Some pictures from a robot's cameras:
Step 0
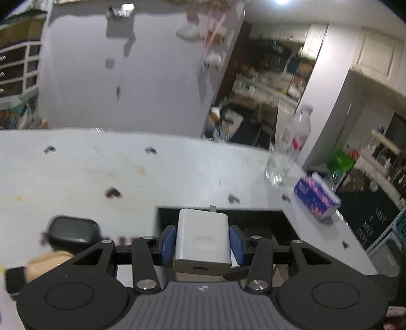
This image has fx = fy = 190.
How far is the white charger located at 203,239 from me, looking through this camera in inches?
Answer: roughly 5 in
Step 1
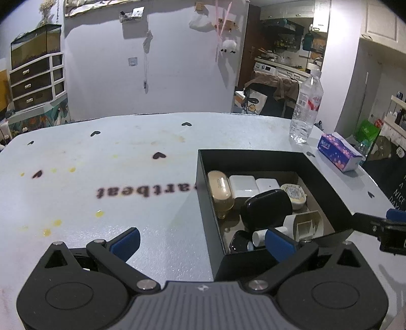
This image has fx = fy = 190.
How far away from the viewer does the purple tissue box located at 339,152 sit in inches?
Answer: roughly 16 in
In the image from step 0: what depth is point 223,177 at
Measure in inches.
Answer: roughly 17 in
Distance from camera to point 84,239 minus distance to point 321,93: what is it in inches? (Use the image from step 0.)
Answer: roughly -47 in
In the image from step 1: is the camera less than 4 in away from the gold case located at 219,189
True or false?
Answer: false
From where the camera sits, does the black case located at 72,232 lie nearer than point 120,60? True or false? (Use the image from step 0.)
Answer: true
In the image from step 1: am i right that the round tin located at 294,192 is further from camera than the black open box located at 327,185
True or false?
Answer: true
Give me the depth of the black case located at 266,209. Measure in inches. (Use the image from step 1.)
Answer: roughly 9 in
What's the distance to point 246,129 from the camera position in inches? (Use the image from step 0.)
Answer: roughly 49 in
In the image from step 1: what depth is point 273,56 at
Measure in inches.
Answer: roughly 90 in
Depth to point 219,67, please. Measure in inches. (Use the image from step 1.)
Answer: roughly 40 in
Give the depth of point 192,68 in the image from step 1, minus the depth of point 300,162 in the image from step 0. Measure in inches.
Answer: -26 in
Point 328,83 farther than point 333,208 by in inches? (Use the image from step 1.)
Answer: roughly 44 in
